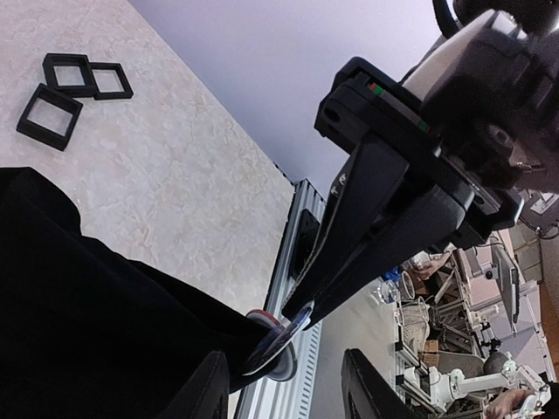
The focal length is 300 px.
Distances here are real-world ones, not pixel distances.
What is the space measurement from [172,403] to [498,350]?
170.03 inches

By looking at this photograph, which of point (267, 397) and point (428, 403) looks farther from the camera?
point (428, 403)

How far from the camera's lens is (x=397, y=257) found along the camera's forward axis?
10.8 cm

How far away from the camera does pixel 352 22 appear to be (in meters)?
0.534

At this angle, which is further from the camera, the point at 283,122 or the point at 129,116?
the point at 283,122

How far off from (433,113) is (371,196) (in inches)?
1.82

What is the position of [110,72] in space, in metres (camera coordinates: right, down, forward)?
(-0.267, -0.212, 0.405)

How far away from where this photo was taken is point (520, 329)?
2.825 m

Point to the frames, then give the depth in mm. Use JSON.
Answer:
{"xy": [70, 83], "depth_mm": 335}

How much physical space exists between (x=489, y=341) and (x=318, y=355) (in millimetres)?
3717

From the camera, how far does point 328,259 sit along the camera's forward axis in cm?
11.1

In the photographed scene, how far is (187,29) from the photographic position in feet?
1.911

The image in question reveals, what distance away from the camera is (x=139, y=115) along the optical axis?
0.426 meters

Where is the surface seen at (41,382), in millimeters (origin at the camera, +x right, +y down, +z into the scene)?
(-167, 124, 145)

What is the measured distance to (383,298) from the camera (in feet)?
2.839

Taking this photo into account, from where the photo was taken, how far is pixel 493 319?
9.121ft

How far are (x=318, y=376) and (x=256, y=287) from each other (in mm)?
204

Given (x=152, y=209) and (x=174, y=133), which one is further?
(x=174, y=133)

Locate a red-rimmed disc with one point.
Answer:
[262, 316]
